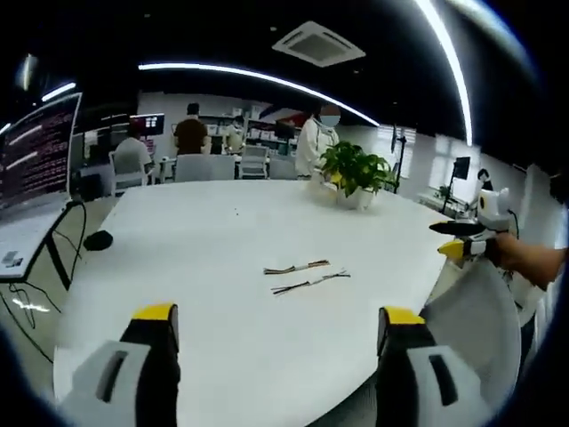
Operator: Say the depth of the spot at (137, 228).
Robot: 45.3 centimetres
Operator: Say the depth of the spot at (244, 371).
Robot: 17.5 centimetres
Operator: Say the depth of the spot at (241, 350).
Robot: 20.5 centimetres
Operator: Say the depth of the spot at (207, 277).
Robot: 33.3 centimetres
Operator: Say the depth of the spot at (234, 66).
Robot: 309.7 centimetres
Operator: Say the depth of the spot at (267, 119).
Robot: 542.2 centimetres
